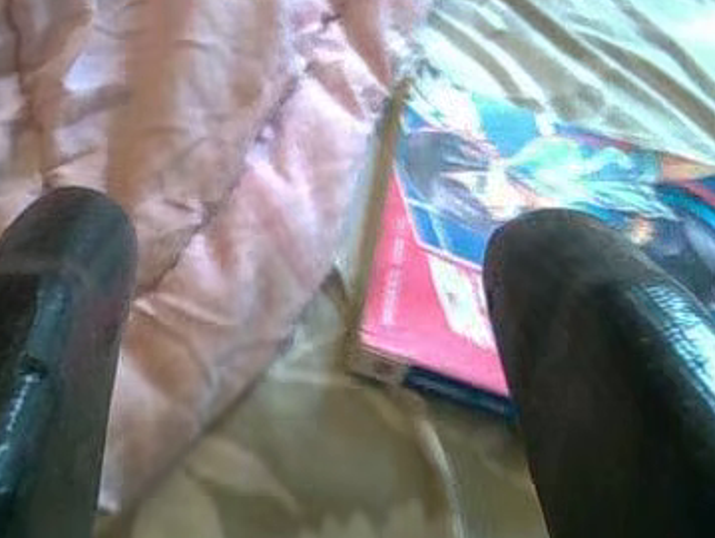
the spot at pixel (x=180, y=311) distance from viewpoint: 251 mm
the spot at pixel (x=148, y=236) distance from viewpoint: 254 mm
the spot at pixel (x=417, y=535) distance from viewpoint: 278 mm
